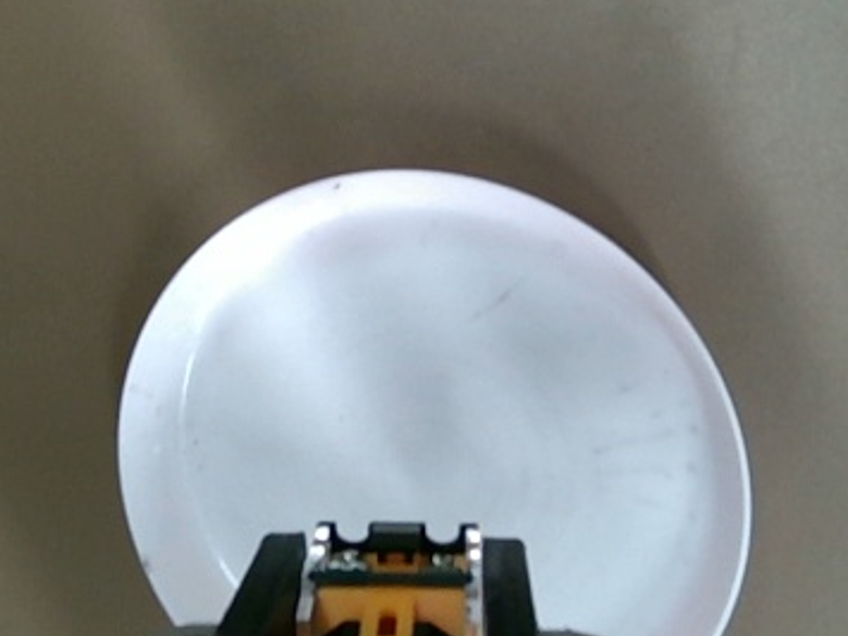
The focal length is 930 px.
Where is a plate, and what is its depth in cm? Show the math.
Position in the image: (433, 374)
Endpoints: (126, 375), (747, 456)
Size in pixels = sqrt((747 - 126)^2 + (456 - 375)^2) = 626 px
True size: about 18.0 cm
Depth = focal length * true size / size in pixels = 930 * 18.0 / 626 = 26.7 cm
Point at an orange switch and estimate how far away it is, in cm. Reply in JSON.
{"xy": [388, 594], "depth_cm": 13.5}
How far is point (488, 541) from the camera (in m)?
0.15
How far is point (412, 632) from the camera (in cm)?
12.7
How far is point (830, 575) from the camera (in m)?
0.26
